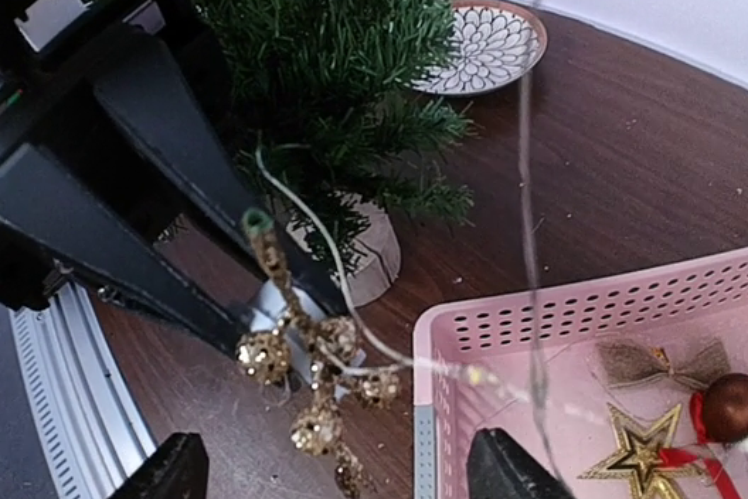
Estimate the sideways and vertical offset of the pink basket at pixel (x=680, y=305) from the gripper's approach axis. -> 0.252 meters right / 0.093 meters down
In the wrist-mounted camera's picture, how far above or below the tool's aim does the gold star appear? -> 0.174 meters down
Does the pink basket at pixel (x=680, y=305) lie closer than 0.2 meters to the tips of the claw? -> no
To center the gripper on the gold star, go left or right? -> right
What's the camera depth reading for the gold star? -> 0.248 meters
